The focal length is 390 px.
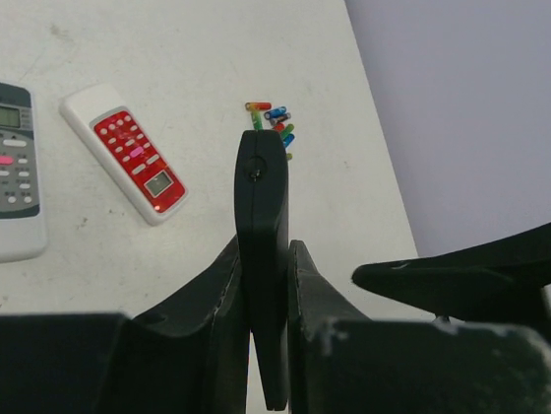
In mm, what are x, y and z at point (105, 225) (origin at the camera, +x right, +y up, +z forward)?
(-145, -15, 333)

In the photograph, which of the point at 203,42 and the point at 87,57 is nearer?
the point at 87,57

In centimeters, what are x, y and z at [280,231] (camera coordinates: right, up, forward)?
(0.1, -0.6, 9.2)

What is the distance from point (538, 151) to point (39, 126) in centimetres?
72.9

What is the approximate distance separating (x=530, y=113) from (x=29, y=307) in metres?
0.761

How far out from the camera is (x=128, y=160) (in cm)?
34.4

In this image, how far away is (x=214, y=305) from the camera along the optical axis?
8.4 cm

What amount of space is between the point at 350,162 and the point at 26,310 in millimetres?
518

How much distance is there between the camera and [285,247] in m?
0.106

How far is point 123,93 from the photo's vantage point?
377mm

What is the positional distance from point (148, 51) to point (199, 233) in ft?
0.660

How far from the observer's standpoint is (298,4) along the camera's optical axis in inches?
26.56

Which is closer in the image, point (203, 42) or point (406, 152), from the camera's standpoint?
point (203, 42)

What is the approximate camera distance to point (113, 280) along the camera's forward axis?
1.069ft

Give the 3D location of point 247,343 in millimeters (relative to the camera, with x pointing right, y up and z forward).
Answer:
(-8, -41, 116)

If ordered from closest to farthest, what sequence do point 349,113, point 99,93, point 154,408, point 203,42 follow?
point 154,408 → point 99,93 → point 203,42 → point 349,113

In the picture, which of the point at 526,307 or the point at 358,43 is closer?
the point at 526,307

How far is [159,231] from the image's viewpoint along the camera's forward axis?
36.9 centimetres

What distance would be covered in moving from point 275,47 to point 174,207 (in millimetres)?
342

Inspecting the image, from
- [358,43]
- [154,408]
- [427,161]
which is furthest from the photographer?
[358,43]

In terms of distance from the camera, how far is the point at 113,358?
0.037 meters

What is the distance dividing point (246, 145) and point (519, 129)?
0.730 metres

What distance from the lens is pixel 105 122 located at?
0.338m
